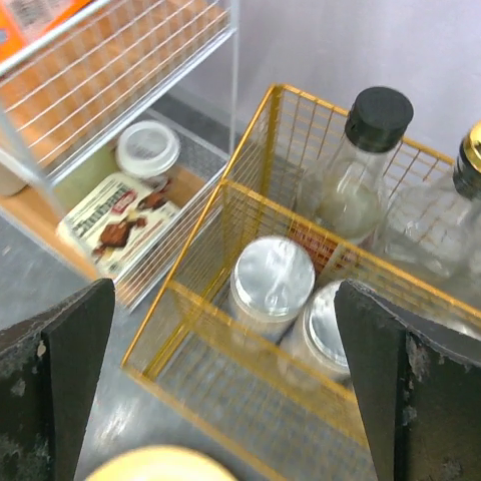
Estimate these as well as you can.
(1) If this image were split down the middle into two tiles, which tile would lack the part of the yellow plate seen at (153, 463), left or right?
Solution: right
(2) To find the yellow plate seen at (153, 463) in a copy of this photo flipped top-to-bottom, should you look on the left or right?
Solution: left
